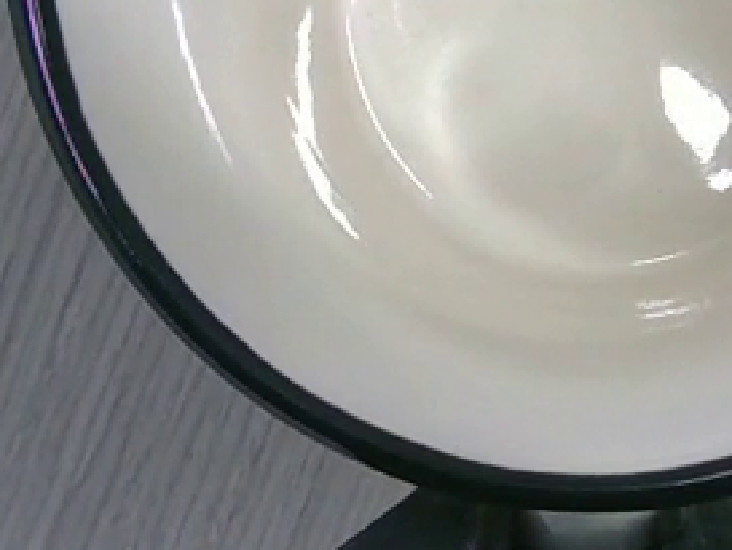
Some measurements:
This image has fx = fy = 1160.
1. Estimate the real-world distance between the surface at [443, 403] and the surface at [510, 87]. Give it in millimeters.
It comes to 35 millimeters.
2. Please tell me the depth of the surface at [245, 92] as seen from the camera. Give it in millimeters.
It's about 102 millimeters away.
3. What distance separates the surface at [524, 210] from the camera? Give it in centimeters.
It's about 11.0 centimeters away.
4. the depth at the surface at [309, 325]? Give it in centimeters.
Depth: 9.5 centimeters.
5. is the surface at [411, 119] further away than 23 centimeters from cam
no
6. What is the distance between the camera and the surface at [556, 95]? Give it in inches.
4.4 inches.
